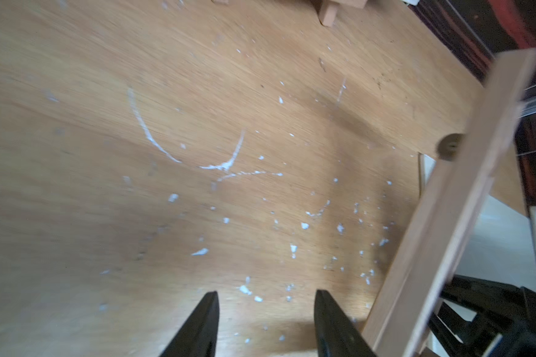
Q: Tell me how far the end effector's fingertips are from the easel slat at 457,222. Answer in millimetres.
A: approx 153 millimetres
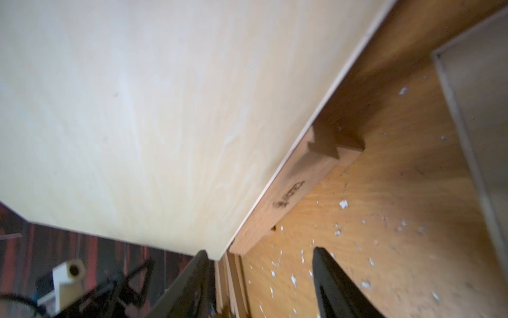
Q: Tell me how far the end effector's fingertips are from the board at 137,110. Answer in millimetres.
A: approx 100 millimetres
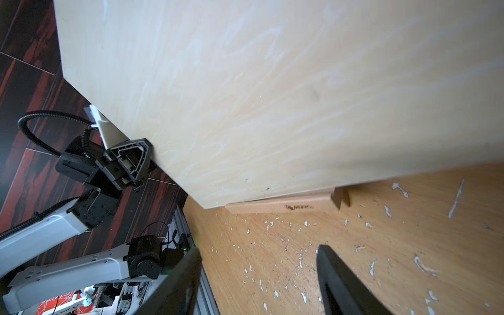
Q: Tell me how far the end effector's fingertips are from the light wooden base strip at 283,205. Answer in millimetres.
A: approx 128 millimetres
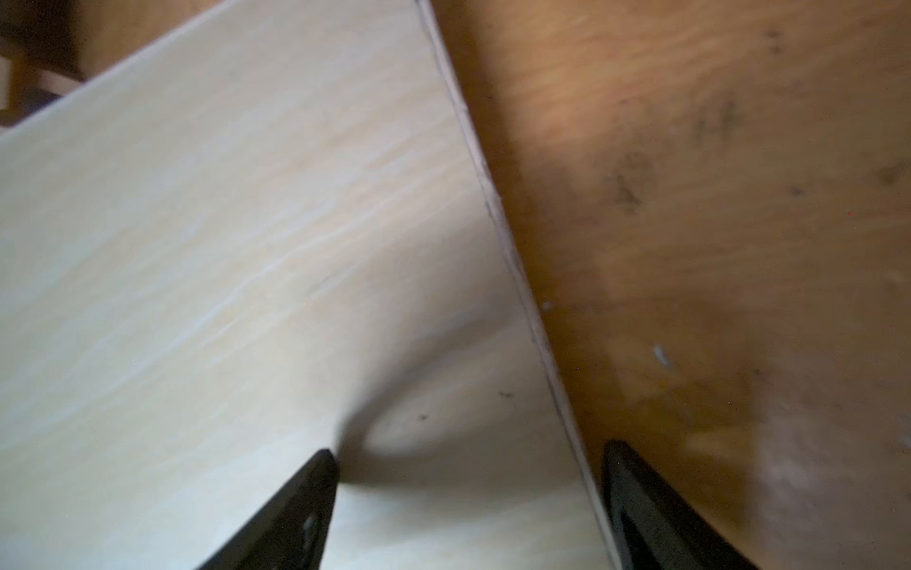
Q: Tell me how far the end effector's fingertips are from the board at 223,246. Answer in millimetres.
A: approx 102 millimetres
